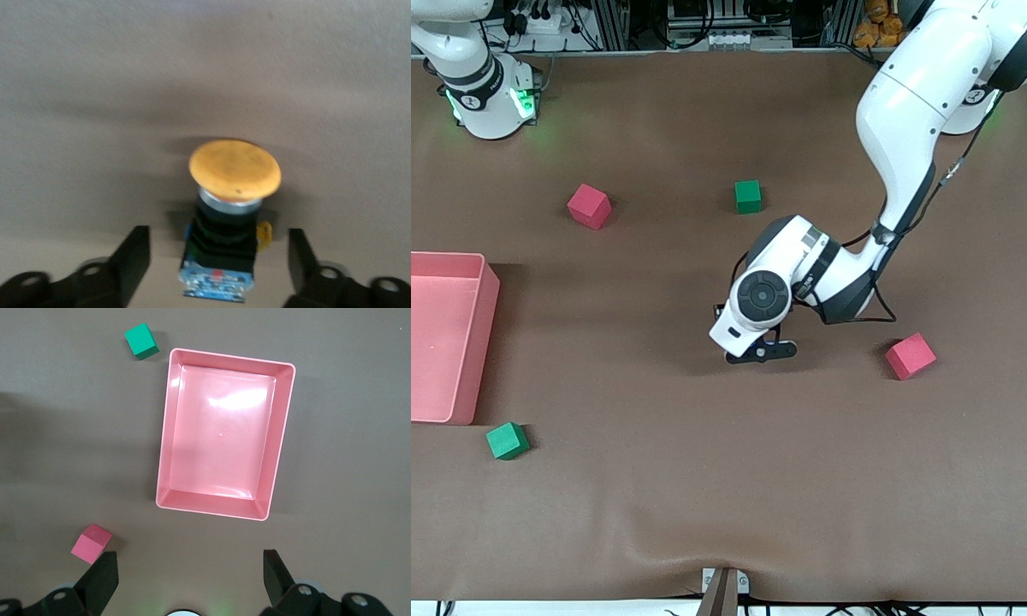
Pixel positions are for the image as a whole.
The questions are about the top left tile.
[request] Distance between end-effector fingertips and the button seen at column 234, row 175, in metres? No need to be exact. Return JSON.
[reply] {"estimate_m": 0.07}
